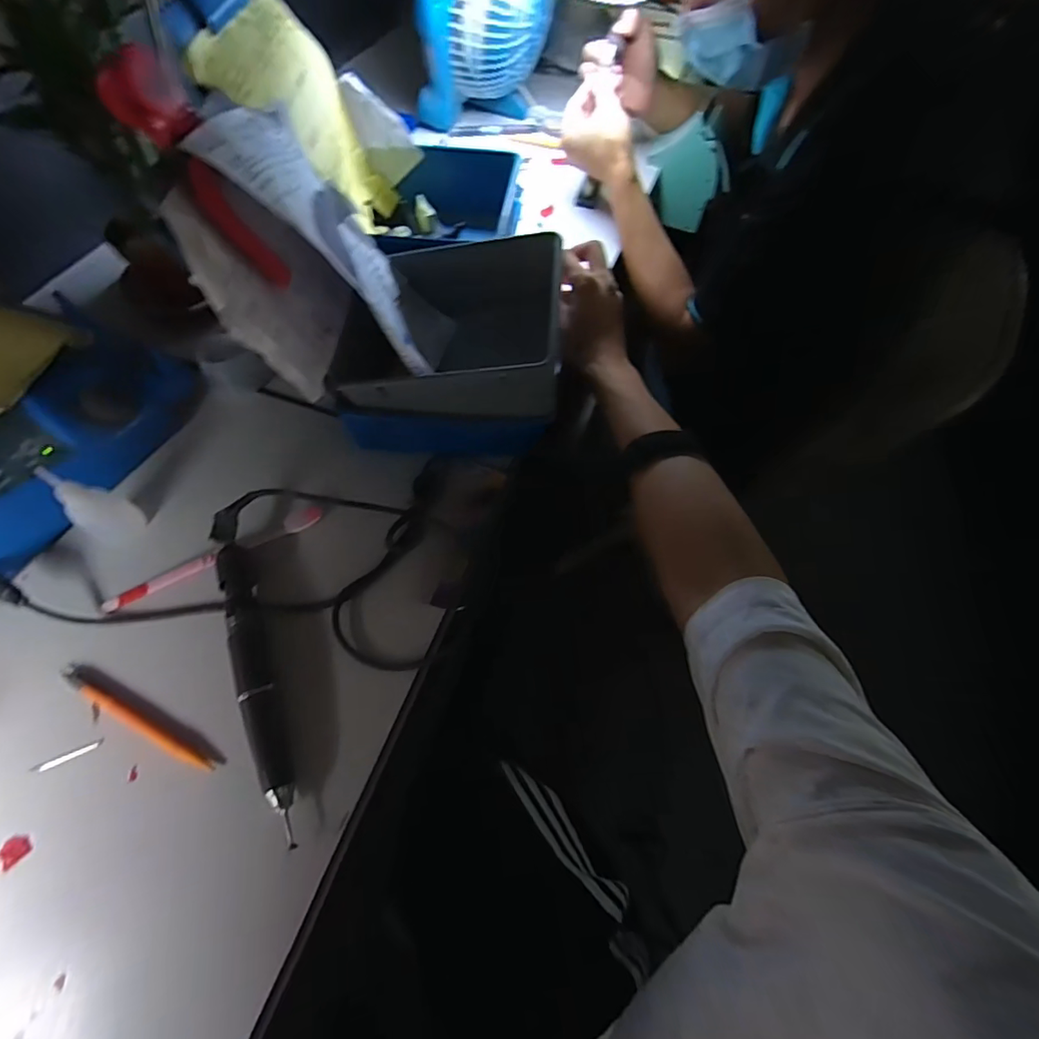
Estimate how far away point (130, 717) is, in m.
0.331
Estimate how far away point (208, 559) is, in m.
0.388
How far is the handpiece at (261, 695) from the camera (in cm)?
34.4
